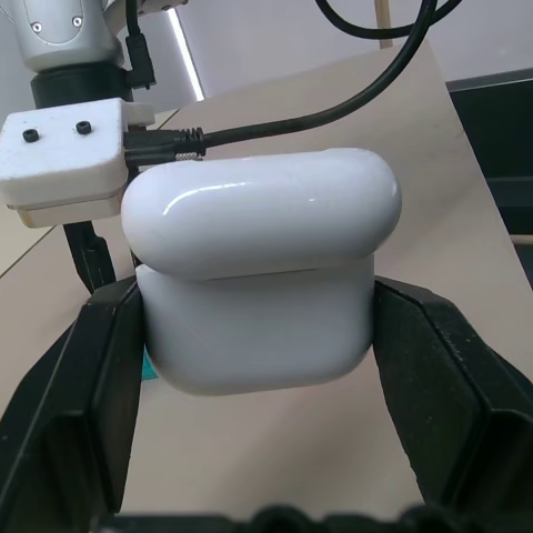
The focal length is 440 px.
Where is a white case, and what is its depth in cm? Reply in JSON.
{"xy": [259, 279], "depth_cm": 8.5}
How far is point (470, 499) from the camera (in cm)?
6.5
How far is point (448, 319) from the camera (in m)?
0.07
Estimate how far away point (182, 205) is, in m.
0.07
